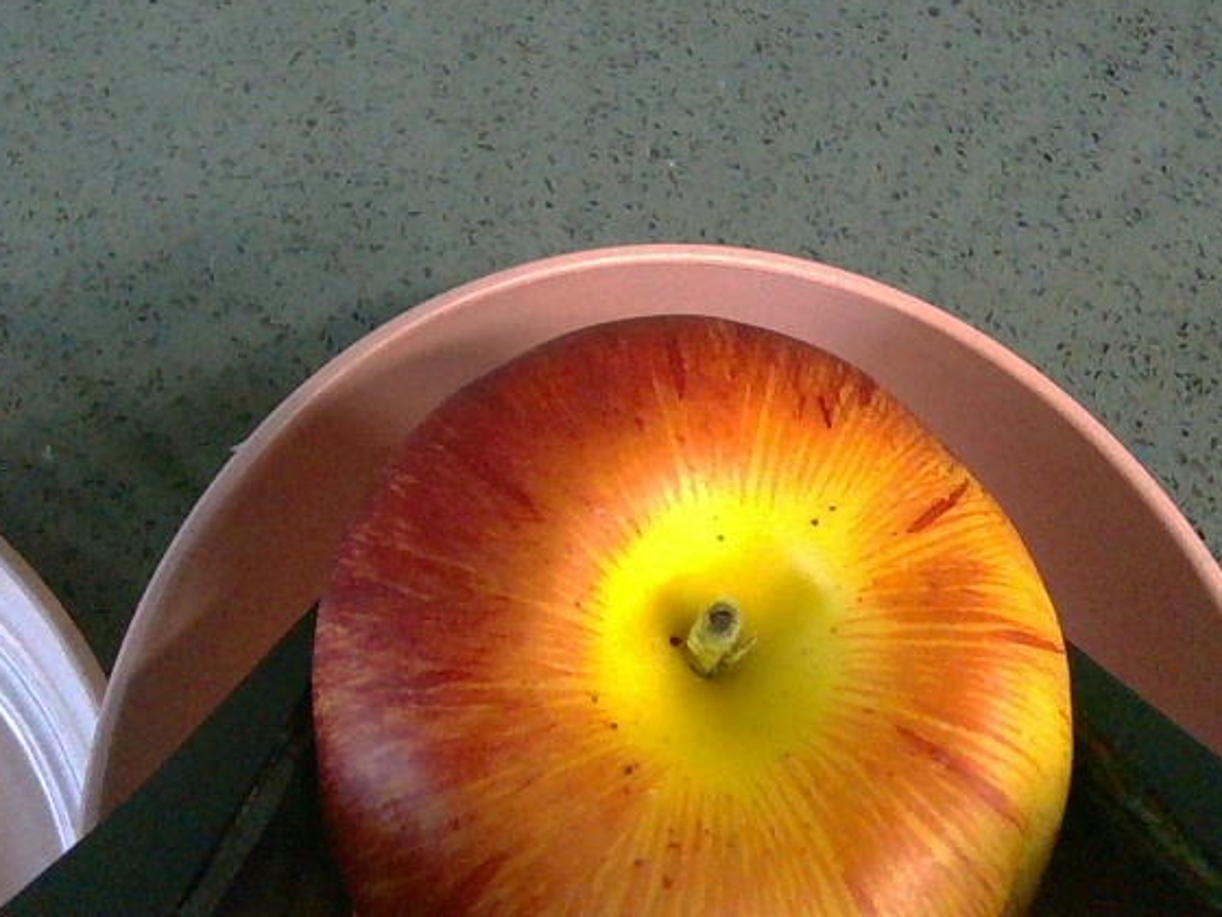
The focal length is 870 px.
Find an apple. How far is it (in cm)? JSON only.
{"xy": [684, 638], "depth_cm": 7.1}
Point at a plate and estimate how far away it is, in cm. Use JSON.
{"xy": [1144, 599], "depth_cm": 10.7}
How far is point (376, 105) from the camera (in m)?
0.208
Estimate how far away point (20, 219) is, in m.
0.189
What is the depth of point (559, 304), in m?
0.119
